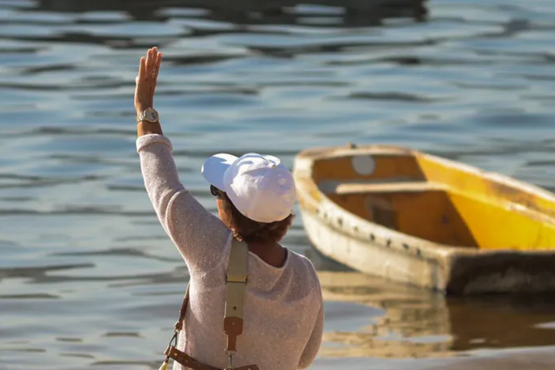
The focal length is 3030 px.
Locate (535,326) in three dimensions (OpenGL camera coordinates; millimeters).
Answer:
(1616, -889, -19022)

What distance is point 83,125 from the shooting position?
31664 millimetres

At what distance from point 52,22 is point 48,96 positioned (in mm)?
9741

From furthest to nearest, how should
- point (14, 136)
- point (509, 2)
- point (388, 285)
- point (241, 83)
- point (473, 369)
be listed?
point (509, 2) → point (241, 83) → point (14, 136) → point (388, 285) → point (473, 369)

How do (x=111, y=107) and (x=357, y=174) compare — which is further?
(x=111, y=107)

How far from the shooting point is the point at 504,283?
1938cm

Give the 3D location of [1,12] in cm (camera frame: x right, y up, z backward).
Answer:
(-415, 259, -4542)

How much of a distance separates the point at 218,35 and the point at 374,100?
8285 millimetres

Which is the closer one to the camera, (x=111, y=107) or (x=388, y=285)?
(x=388, y=285)

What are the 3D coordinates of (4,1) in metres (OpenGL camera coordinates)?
(-4.28, 2.88, -47.42)

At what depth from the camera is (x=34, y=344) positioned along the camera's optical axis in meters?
18.5

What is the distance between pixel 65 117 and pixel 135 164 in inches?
151

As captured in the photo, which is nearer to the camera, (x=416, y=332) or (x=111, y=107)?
(x=416, y=332)

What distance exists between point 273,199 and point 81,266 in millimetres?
13999

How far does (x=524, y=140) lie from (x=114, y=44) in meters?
11.5

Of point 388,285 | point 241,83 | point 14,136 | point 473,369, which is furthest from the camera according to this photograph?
point 241,83

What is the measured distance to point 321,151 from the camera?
79.4 feet

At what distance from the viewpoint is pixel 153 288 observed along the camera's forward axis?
2100cm

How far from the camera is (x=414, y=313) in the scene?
19637 millimetres

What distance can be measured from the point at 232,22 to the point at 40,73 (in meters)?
7.57

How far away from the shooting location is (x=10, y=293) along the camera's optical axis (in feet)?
68.0

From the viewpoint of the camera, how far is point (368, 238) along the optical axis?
68.0ft

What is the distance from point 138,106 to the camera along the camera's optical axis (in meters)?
8.73
